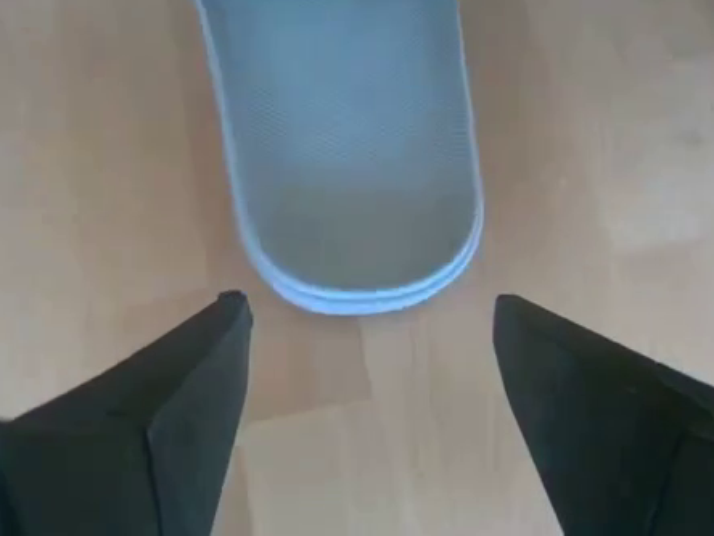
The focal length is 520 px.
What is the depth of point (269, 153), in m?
0.18
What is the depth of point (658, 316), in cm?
17.1
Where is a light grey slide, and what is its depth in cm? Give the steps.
Position in the image: (333, 28)
Opposite edges: (226, 141), (470, 109)
Size in the image = √((470 - 226)² + (141 - 109)²) = 246 px
Real size ≈ 8.9 cm
Distance from the camera = focal length · real size / size in the image = 520 · 8.9 / 246 = 18.8 cm
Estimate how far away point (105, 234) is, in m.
0.19
